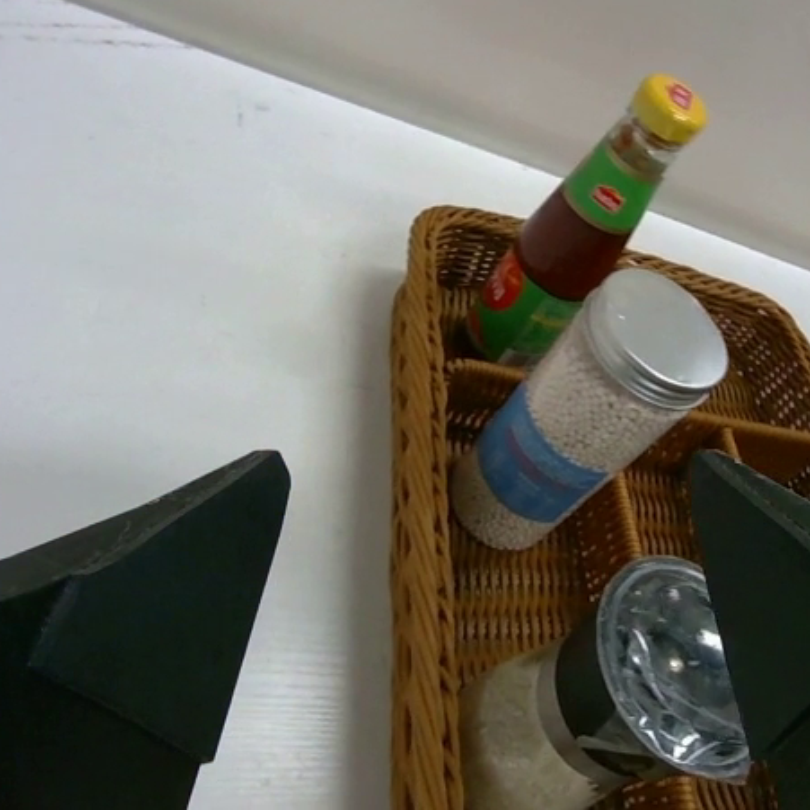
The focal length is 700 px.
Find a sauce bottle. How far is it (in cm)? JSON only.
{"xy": [568, 245], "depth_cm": 33.8}
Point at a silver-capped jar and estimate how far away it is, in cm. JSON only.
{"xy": [640, 356], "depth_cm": 24.8}
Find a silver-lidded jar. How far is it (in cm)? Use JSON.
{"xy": [624, 703], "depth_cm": 18.8}
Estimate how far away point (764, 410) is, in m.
0.50
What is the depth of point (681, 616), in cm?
20.7
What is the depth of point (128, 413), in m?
0.32
